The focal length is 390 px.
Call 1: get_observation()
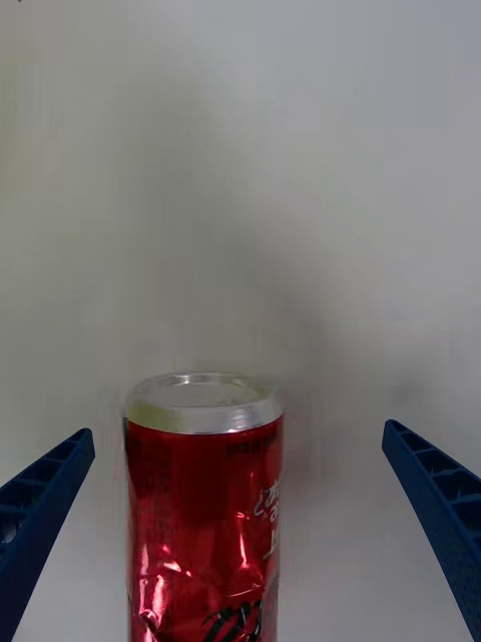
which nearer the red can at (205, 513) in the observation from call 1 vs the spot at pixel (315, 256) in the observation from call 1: red can at (205, 513) in the observation from call 1
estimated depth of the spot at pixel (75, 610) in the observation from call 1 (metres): 0.173
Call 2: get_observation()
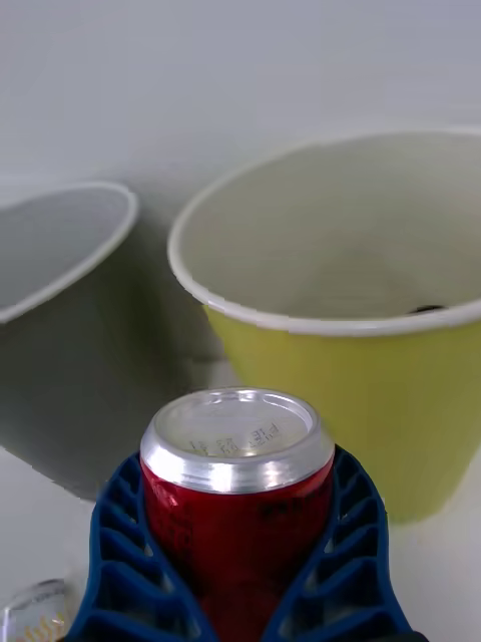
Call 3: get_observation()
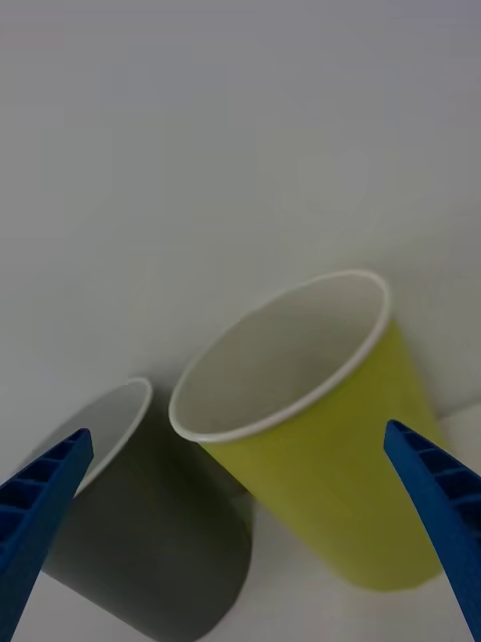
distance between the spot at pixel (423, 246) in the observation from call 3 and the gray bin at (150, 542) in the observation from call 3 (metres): 0.379
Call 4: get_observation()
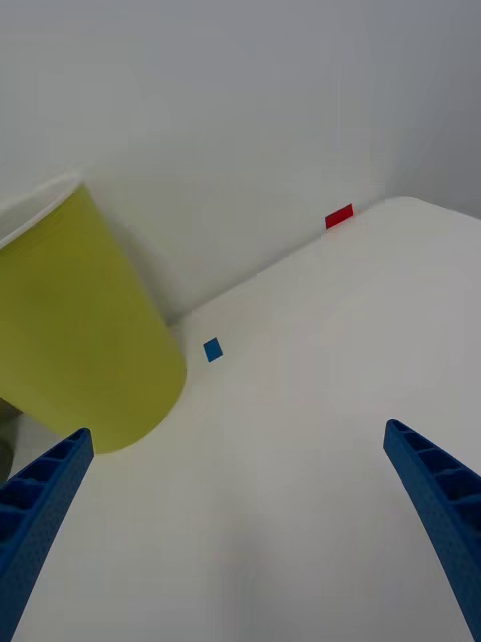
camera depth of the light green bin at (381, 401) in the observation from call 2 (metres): 0.171
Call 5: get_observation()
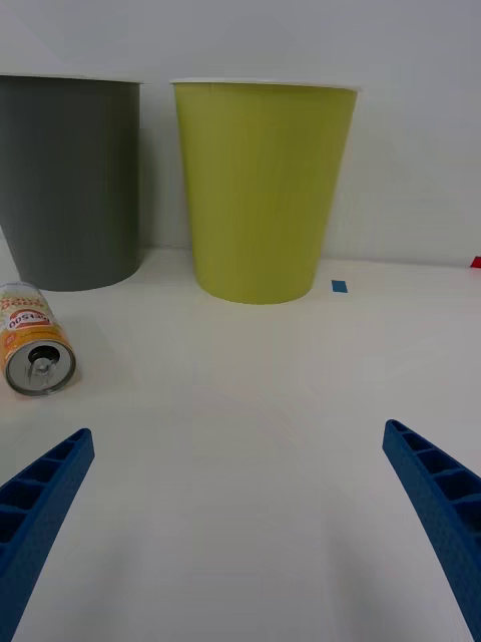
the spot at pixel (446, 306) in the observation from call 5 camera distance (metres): 0.490
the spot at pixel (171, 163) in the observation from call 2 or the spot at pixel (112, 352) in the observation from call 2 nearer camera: spot at pixel (112, 352) in the observation from call 2
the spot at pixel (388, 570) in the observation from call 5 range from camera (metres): 0.209
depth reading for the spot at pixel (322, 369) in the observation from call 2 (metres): 0.160
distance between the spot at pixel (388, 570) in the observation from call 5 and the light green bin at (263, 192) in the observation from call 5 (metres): 0.328
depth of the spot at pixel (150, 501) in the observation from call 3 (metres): 0.360
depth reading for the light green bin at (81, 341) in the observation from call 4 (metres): 0.327
